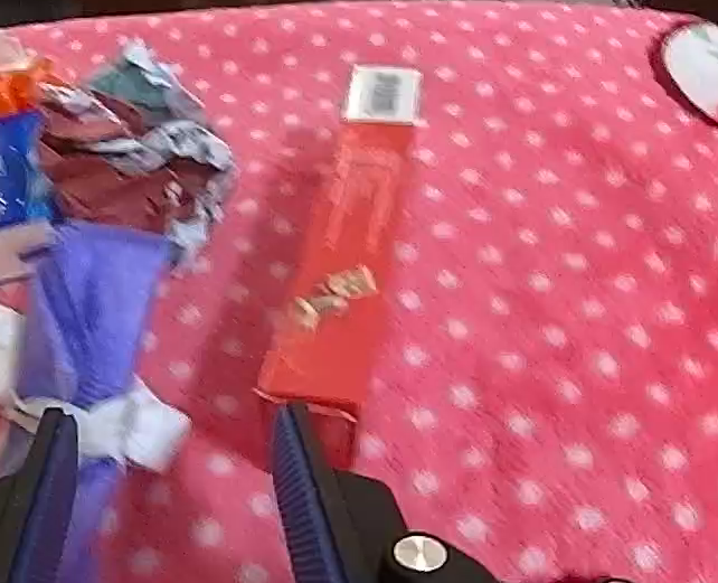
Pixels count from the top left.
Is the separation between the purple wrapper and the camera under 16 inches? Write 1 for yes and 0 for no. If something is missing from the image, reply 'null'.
1

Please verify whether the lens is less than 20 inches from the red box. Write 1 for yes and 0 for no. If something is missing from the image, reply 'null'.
1

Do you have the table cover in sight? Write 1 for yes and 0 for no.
1

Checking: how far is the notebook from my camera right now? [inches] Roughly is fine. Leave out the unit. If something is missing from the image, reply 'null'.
null

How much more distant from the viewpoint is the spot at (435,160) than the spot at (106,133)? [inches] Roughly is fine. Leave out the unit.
3

